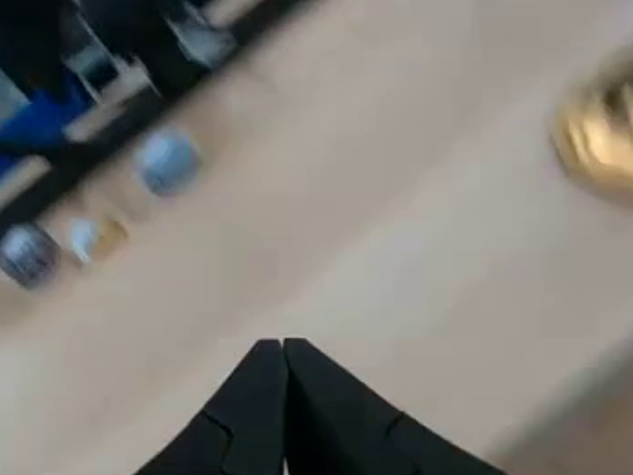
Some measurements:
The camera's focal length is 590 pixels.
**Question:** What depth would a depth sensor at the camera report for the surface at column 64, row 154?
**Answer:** 26.5 inches

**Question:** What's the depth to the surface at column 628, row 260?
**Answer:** 13.4 inches

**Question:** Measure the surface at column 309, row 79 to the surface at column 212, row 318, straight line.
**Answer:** 11.2 inches

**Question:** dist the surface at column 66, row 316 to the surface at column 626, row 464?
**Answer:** 17.6 inches

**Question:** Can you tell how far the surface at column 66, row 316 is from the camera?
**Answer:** 20.8 inches

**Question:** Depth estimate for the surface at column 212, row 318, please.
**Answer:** 17.5 inches

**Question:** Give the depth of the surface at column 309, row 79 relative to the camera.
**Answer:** 23.9 inches

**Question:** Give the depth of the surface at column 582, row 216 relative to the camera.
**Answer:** 14.6 inches

